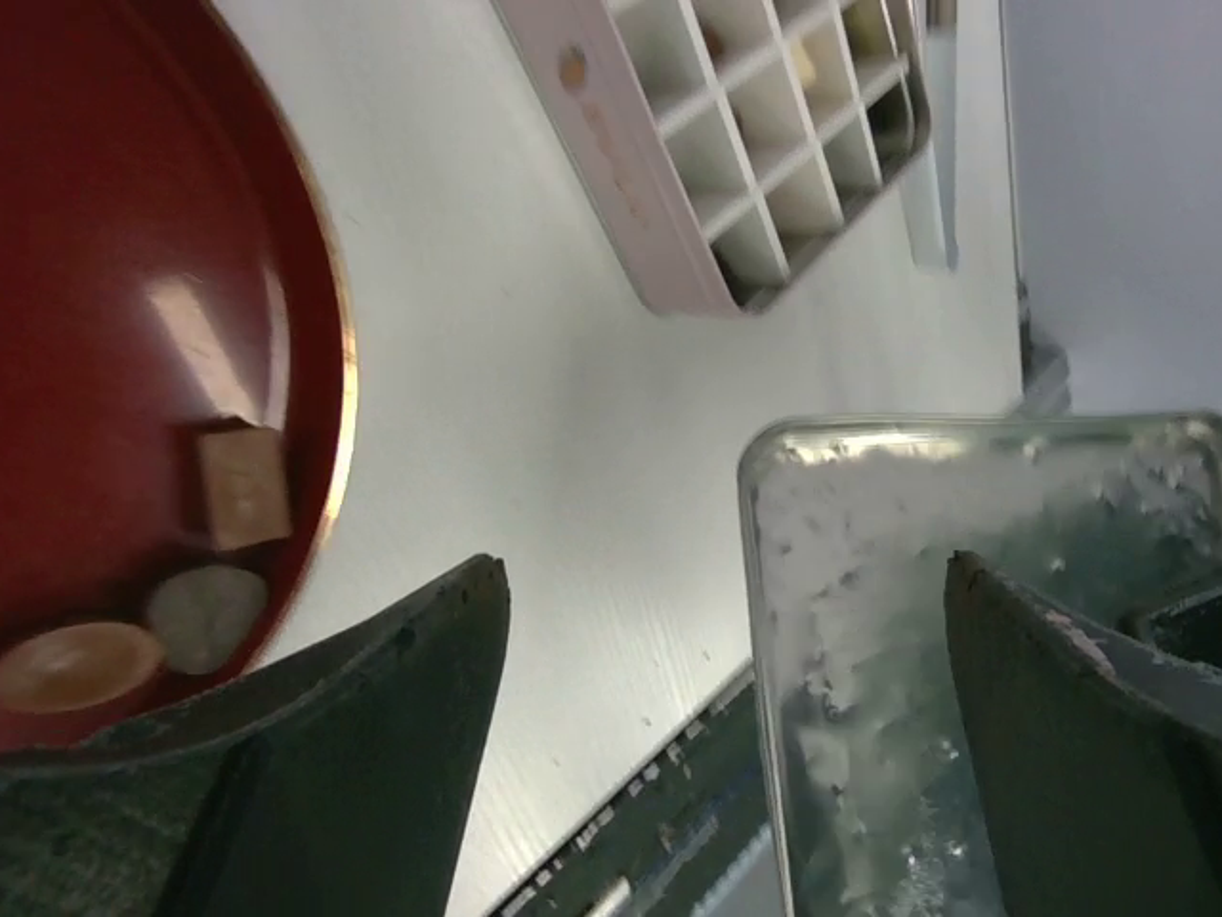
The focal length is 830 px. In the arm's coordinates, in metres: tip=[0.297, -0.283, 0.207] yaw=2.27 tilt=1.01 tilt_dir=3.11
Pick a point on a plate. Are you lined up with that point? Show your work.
Plate: pixel (84, 287)
Spot straight below the gripper: (334, 446)
Error right in the image ≈ -0.055 m
Error up in the image ≈ 0.051 m
Image right, in the arm's axes = (cos(yaw), sin(yaw)) = (cos(2.27), sin(2.27)) = (-0.644, 0.765)
Image up, in the arm's axes = (-sin(yaw), cos(yaw)) = (-0.765, -0.644)
Move = error right × image right + error up × image up = -0.055 × (-0.644, 0.765) + 0.051 × (-0.765, -0.644) = (-0.004, -0.075) m
Target = tip + move = (0.297, -0.283) + (-0.004, -0.075) = (0.293, -0.358) m
Distance to move = √((-0.004)² + (-0.075)²) = 0.075 m
Lined up (within 0.02 m)? 0.075 ≥ 0.02, so no
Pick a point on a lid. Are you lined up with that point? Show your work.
Lid: pixel (871, 593)
Spot straight below the gripper: (334, 446)
Error right in the image ≈ 0.096 m
Error up in the image ≈ -0.041 m
Image right, in the arm's axes = (cos(yaw), sin(yaw)) = (cos(2.27), sin(2.27)) = (-0.644, 0.765)
Image up, in the arm's axes = (-sin(yaw), cos(yaw)) = (-0.765, -0.644)
Move = error right × image right + error up × image up = 0.096 × (-0.644, 0.765) + (-0.041) × (-0.765, -0.644) = (-0.030, 0.100) m
Target = tip + move = (0.297, -0.283) + (-0.030, 0.100) = (0.267, -0.183) m
Distance to move = √((-0.030)² + 0.100²) = 0.104 m
Lined up (within 0.02 m)? 0.104 ≥ 0.02, so no
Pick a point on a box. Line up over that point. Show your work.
Box: pixel (753, 134)
Spot straight below the gripper: (334, 446)
Error right in the image ≈ 0.193 m
Error up in the image ≈ 0.118 m
Image right, in the arm's axes = (cos(yaw), sin(yaw)) = (cos(2.27), sin(2.27)) = (-0.644, 0.765)
Image up, in the arm's axes = (-sin(yaw), cos(yaw)) = (-0.765, -0.644)
Move = error right × image right + error up × image up = 0.193 × (-0.644, 0.765) + 0.118 × (-0.765, -0.644) = (-0.215, 0.072) m
Target = tip + move = (0.297, -0.283) + (-0.215, 0.072) = (0.082, -0.211) m
Distance to move = √((-0.215)² + 0.072²) = 0.227 m
Lined up already (within 0.02 m)? 0.227 ≥ 0.02, so no
